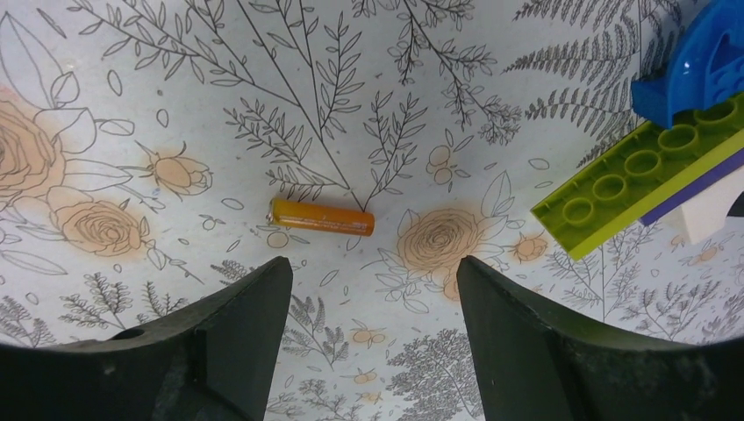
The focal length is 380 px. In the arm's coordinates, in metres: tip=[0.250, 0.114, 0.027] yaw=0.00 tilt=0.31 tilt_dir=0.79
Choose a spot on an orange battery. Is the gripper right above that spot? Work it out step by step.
Orange battery: at (290, 214)
Spot straight below the gripper: (366, 238)
Error right in the image ≈ -0.029 m
Error up in the image ≈ 0.017 m
Image right, in the arm's axes = (cos(yaw), sin(yaw)) = (cos(0.00), sin(0.00)) = (1.000, 0.000)
Image up, in the arm's axes = (-sin(yaw), cos(yaw)) = (0.000, 1.000)
Move = error right × image right + error up × image up = -0.029 × (1.000, 0.000) + 0.017 × (0.000, 1.000) = (-0.029, 0.017) m
Goal = tip + move = (0.250, 0.114) + (-0.029, 0.017) = (0.221, 0.131) m
Distance to move = √((-0.029)² + 0.017²) = 0.034 m
Lined up (within 0.02 m)? 0.034 ≥ 0.02, so no
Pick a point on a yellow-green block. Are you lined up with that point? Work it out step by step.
Yellow-green block: at (660, 158)
Spot straight below the gripper: (366, 238)
Error right in the image ≈ 0.124 m
Error up in the image ≈ 0.028 m
Image right, in the arm's axes = (cos(yaw), sin(yaw)) = (cos(0.00), sin(0.00)) = (1.000, 0.000)
Image up, in the arm's axes = (-sin(yaw), cos(yaw)) = (0.000, 1.000)
Move = error right × image right + error up × image up = 0.124 × (1.000, 0.000) + 0.028 × (0.000, 1.000) = (0.124, 0.028) m
Goal = tip + move = (0.250, 0.114) + (0.124, 0.028) = (0.374, 0.142) m
Distance to move = √(0.124² + 0.028²) = 0.127 m
Lined up (within 0.02 m)? 0.127 ≥ 0.02, so no
